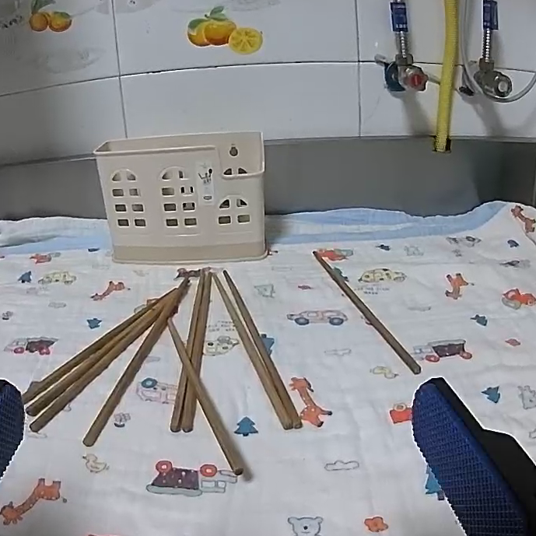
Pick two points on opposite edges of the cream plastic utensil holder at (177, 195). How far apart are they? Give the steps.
True span ≈ 18.8 cm
Edge pixels: (104, 203), (262, 195)
Apparent span = sqrt((262 - 104)^2 + (203 - 195)^2) = 158 px
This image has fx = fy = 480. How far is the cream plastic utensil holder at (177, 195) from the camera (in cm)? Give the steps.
Depth = focal length * true span / apparent span = 480 * 18.8 / 158 = 57.1 cm
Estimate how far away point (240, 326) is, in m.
0.44
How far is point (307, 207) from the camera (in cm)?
67.1
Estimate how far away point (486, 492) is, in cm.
7.0
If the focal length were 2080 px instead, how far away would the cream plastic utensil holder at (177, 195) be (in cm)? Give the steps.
Depth = focal length * true span / apparent span = 2080 * 18.8 / 158 = 247.5 cm
